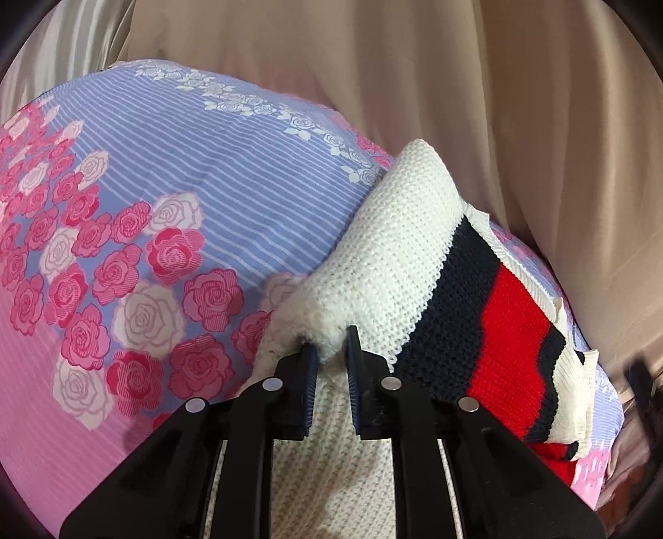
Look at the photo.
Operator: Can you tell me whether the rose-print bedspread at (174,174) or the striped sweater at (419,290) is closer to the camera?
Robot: the striped sweater
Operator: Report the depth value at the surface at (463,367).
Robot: 14.8 cm
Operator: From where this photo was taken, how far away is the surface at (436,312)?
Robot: 15.6 cm
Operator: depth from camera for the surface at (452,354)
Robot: 14.9 cm
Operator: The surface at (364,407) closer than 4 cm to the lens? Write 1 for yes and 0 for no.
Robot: 0
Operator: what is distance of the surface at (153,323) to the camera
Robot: 13.7 cm
